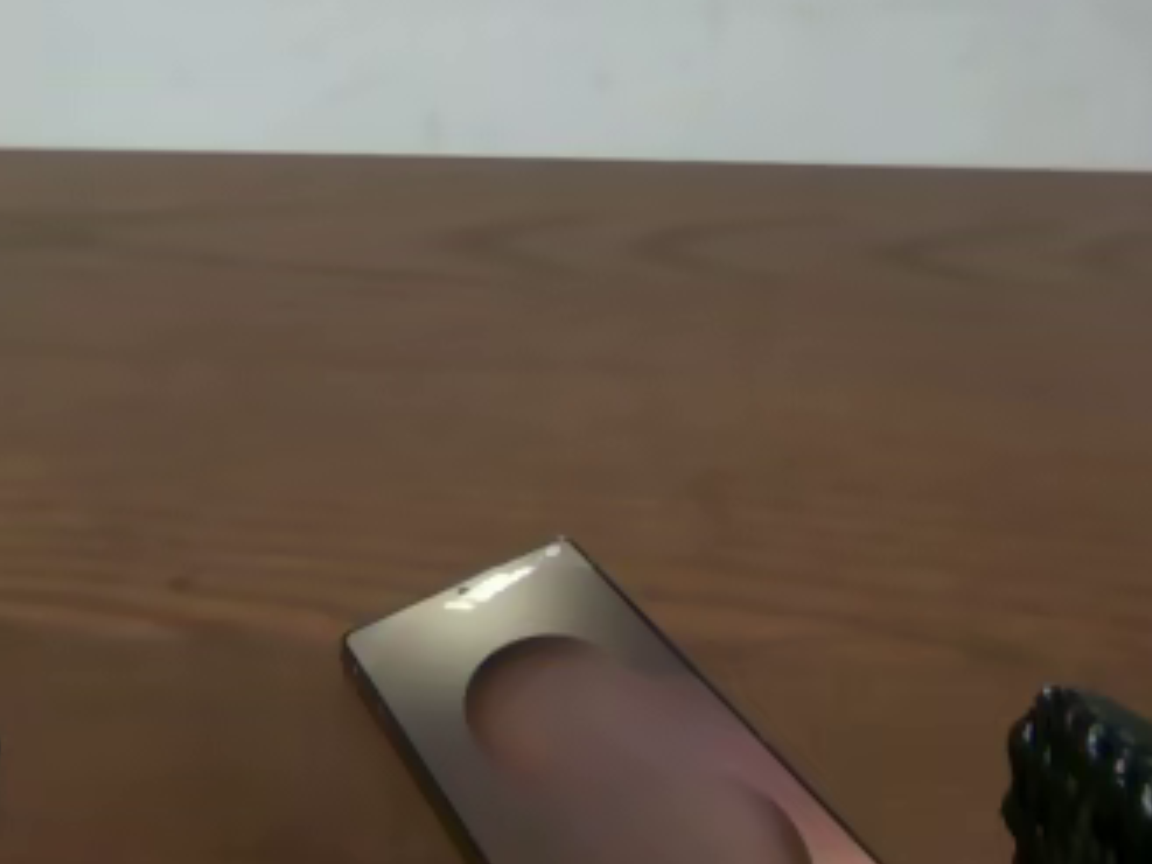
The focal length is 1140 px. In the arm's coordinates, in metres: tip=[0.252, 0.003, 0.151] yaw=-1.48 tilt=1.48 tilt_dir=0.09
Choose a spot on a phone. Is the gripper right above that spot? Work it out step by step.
Phone: pixel (667, 858)
Spot straight below the gripper: below the picture
Error right in the picture ~ 0.040 m
Error up in the picture ~ 0.094 m
Picture right, in the arm's axes = (cos(yaw), sin(yaw)) = (cos(-1.48), sin(-1.48)) = (0.091, -0.996)
Picture up, in the arm's axes = (-sin(yaw), cos(yaw)) = (0.996, 0.091)
Move = error right * picture right + error up * picture up = 0.040 * (0.091, -0.996) + 0.094 * (0.996, 0.091) = (0.097, -0.031) m
Goal = tip + move = (0.252, 0.003) + (0.097, -0.031) = (0.349, -0.028) m
Distance to move = sqrt(0.097**2 + (-0.031)**2) = 0.102 m
Lined up (within 0.02 m)? 0.102 >= 0.02, so no
